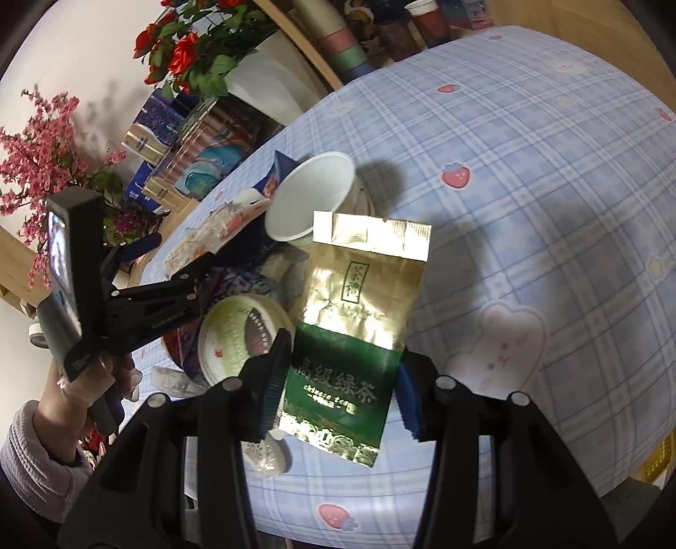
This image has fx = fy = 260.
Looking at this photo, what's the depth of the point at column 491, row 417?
About 0.062 m.
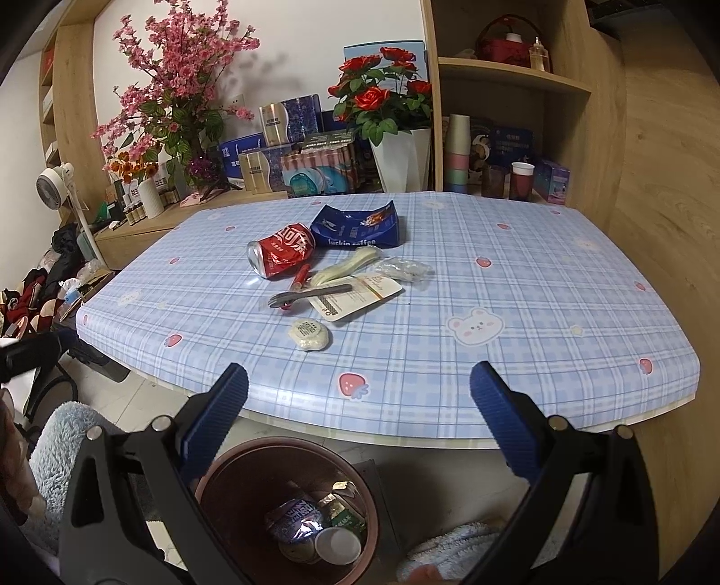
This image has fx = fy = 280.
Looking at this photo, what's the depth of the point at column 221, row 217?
About 0.714 m.
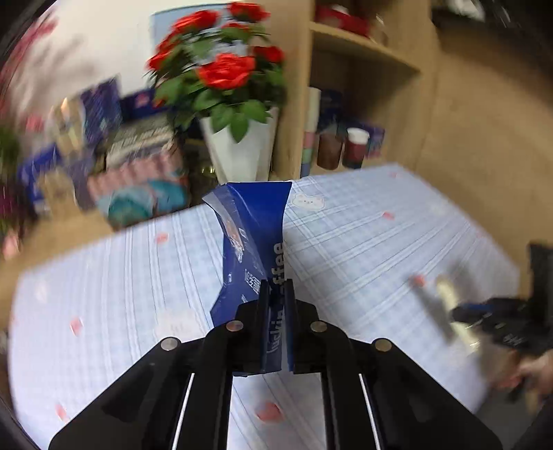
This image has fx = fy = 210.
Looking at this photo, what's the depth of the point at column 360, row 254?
About 0.329 m.
